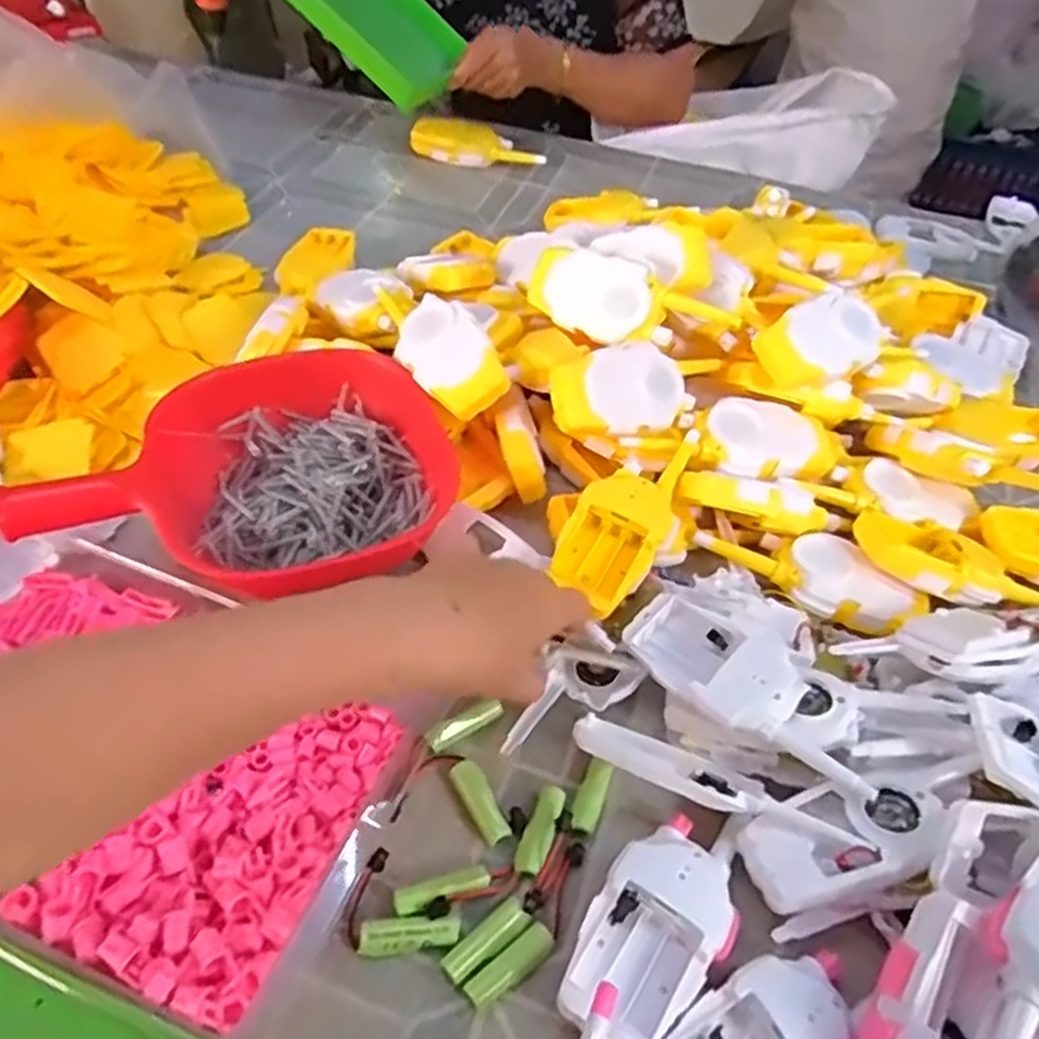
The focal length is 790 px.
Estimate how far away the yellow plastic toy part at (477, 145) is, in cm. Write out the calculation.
Opposite edges: (409, 132), (546, 160)
Physical size: about 17.9 cm
Apparent size = sqrt((546 - 409)^2 + (160 - 132)^2) = 140 px
Depth = focal length * physical size / apparent size = 790 * 17.9 / 140 = 101.0 cm
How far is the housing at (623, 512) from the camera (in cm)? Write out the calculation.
Opposite edges: (692, 429), (578, 591)
Physical size: about 14.1 cm
Apparent size = sqrt((692 - 578)^2 + (591 - 429)^2) = 198 px
Depth = focal length * physical size / apparent size = 790 * 14.1 / 198 = 56.3 cm
